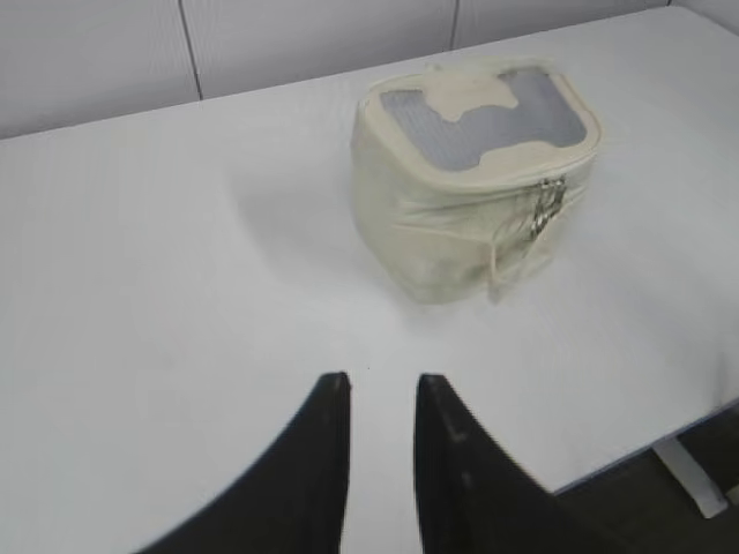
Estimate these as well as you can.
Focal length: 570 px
> Report the depth value at the spot at pixel (116, 72).
A) 42.3 cm
B) 63.2 cm
B)
> what is distance of the spot at pixel (450, 465) to the camera
A) 20.4 cm
B) 13.0 cm
C) 5.2 cm
D) 8.2 cm
D)
> is the spot at pixel (313, 84) further away than 30 cm from cam
A) No
B) Yes
B)
> Which one is closer to the lens, the spot at pixel (82, 149) or the spot at pixel (634, 277), in this image?
A) the spot at pixel (82, 149)
B) the spot at pixel (634, 277)
B)
> Report the depth value at the spot at pixel (504, 533).
A) 0.8 cm
B) 1.6 cm
C) 6.6 cm
D) 3.3 cm
C)
> What is the direct line distance between the spot at pixel (116, 72) and the spot at pixel (634, 277)?
A) 31.2 cm
B) 192.8 cm
C) 105.1 cm
D) 57.3 cm
D)
